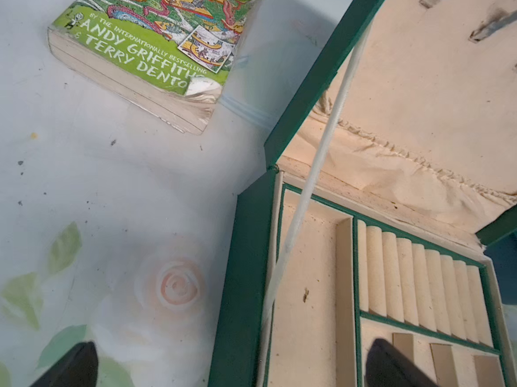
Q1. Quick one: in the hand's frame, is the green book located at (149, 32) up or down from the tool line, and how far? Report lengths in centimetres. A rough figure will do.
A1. up by 8 centimetres

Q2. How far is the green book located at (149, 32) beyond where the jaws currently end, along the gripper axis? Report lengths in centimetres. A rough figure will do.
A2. 20 centimetres

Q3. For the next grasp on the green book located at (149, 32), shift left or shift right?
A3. left

